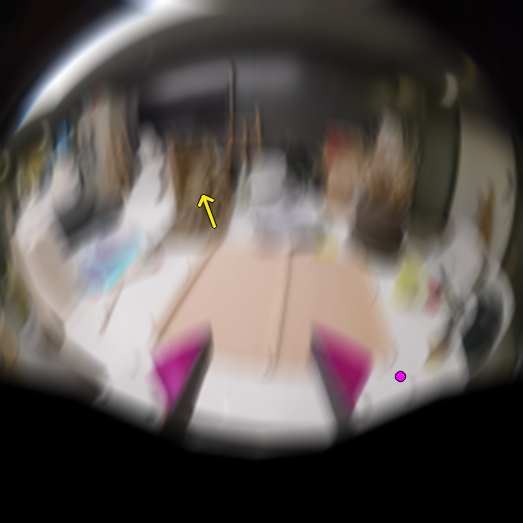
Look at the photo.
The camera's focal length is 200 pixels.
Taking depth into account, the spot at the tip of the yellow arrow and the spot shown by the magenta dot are 82.9 centimeters apart.
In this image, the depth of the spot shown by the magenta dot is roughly 7.3 centimeters.
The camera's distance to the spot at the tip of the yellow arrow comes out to 77.5 centimeters.
